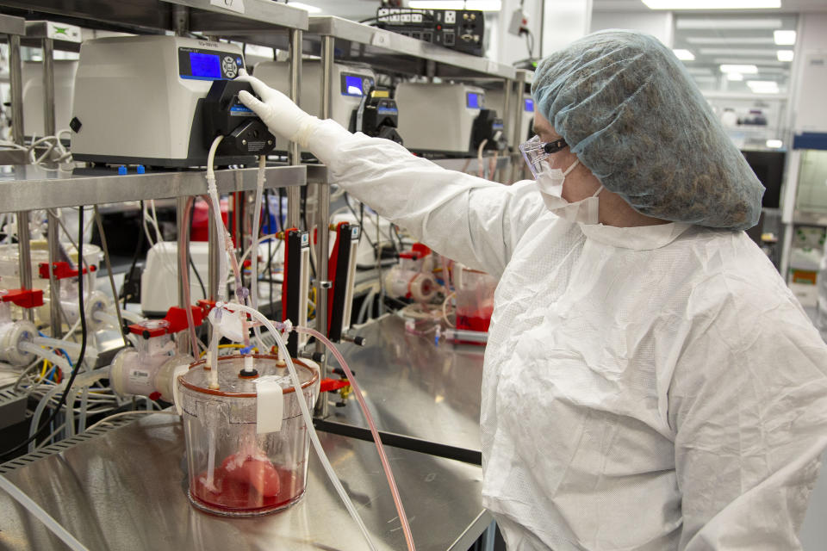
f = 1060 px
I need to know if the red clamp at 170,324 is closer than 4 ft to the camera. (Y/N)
N
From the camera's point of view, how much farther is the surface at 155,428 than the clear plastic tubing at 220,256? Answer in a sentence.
I'd say 1.2 ft.
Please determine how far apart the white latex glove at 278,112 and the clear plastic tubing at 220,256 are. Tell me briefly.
0.9 ft
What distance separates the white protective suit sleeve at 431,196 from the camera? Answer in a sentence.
I'd say 6.4 ft.
